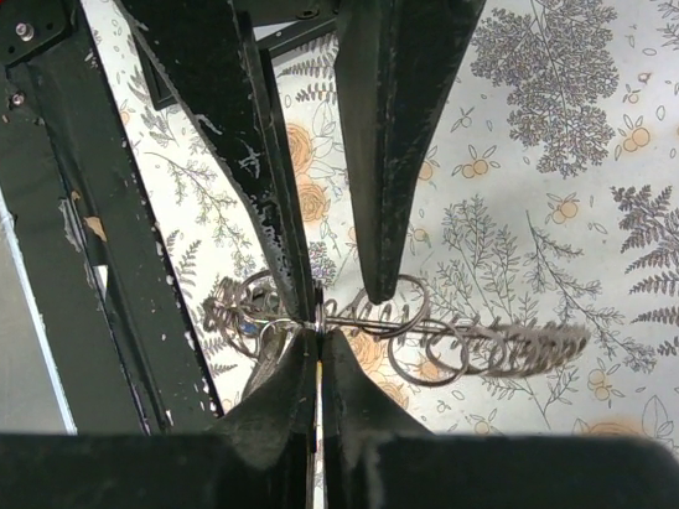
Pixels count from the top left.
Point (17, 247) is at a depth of 43.0 centimetres.
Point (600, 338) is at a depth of 33.3 centimetres.
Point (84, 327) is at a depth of 41.1 centimetres.
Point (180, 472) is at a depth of 3.1 centimetres.
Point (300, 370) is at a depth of 10.7 centimetres.
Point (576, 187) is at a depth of 34.1 centimetres.
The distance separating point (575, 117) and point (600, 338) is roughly 14.0 centimetres.
